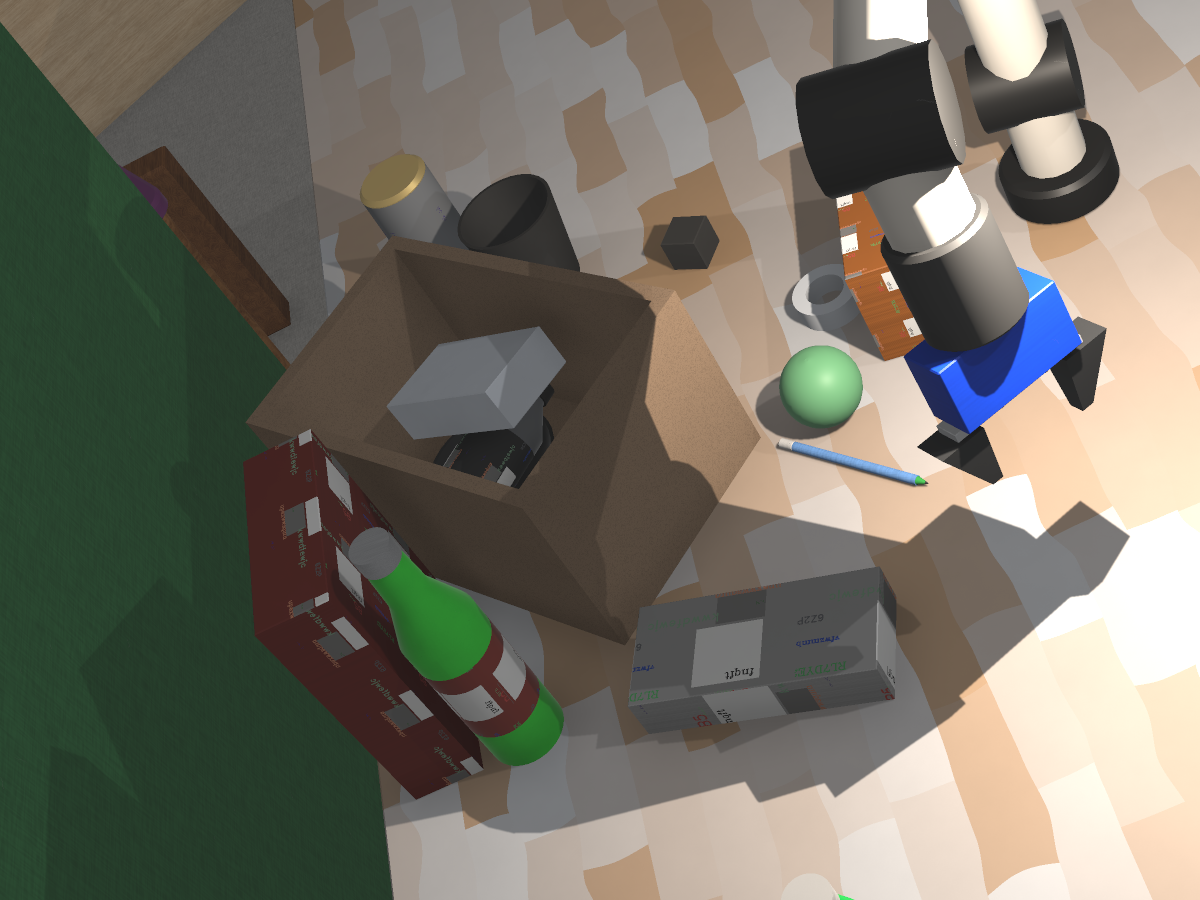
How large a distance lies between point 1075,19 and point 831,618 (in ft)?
2.092

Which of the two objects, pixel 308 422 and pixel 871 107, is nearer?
pixel 871 107

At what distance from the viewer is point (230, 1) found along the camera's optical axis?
12.871 ft

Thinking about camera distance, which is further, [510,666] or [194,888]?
[194,888]

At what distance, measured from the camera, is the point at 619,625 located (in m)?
1.399

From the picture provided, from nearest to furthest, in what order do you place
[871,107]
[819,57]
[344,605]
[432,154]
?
[871,107], [344,605], [819,57], [432,154]

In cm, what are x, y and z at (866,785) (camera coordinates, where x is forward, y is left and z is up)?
(124.5, -17.3, -21.7)

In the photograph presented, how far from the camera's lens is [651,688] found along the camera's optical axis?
1.322 meters

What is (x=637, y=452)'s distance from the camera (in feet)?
4.507

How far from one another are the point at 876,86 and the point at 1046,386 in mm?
458

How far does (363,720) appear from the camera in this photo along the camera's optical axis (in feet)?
4.363

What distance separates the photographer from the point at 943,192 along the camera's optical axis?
1026 mm

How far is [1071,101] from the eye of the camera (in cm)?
140.9

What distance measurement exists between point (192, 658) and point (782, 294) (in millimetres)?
821

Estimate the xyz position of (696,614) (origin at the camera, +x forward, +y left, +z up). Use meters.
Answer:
(1.346, -0.068, -0.115)

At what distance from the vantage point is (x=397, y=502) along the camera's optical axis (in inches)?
56.54

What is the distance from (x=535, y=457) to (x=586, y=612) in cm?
20.7

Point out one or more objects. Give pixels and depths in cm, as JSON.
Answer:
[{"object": "pen", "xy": [851, 462], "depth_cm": 141.7}, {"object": "ball", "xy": [821, 386], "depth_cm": 141.3}]
